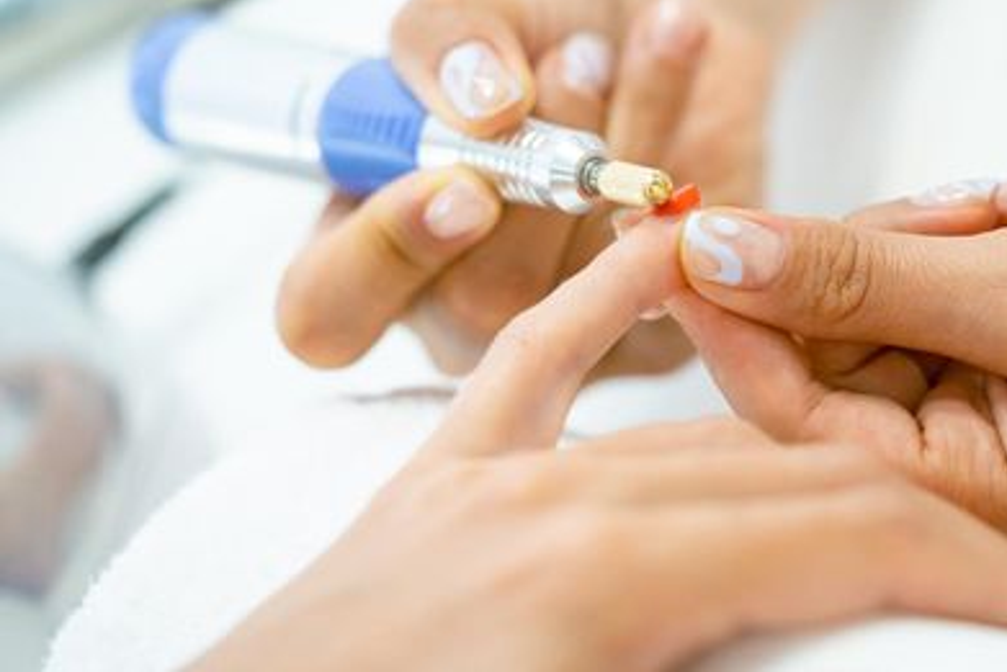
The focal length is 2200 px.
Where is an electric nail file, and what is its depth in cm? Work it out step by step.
Location: (348, 122)
Opposite edges: (132, 65), (668, 194)
Span in the image = √((668 - 132)² + (194 - 65)²) = 551 px
Physical span ≈ 12.5 cm
Distance from the camera = focal length × physical span / span in the image = 2200 × 12.5 / 551 = 49.9 cm
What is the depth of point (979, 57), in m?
0.583
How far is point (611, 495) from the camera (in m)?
0.368
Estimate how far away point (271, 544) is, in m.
0.436
